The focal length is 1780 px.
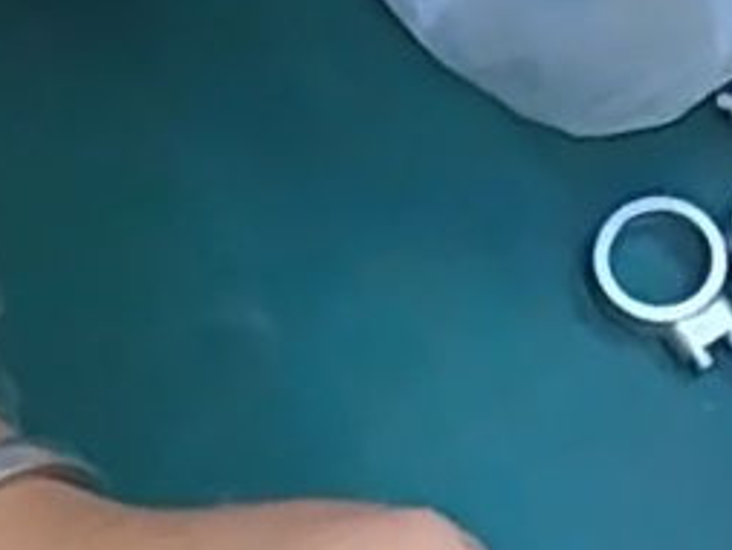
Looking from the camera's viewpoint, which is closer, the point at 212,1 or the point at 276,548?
the point at 276,548

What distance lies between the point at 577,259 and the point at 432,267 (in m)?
0.028

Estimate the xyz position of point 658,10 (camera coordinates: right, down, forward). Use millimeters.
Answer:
(54, -49, 326)

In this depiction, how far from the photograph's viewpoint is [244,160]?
35.9 cm

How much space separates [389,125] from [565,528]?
0.086 meters

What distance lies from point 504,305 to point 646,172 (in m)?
0.038

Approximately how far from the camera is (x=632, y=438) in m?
0.337

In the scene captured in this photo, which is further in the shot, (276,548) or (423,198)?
(423,198)

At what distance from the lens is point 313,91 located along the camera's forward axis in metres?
0.360

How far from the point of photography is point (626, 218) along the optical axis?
1.114ft

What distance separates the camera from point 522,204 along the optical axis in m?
0.345

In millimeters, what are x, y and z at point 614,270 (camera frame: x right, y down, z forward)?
(48, -1, 340)

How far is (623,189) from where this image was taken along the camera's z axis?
34.1 cm

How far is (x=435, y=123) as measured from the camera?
35.3 centimetres

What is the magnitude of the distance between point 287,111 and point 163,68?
0.091 feet

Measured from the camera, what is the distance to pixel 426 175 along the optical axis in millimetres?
352

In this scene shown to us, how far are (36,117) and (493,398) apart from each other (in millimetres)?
109

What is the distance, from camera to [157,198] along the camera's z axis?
0.359 m

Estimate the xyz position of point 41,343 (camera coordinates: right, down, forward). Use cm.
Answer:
(-6.1, 1.3, 35.3)

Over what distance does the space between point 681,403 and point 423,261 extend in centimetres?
5.7
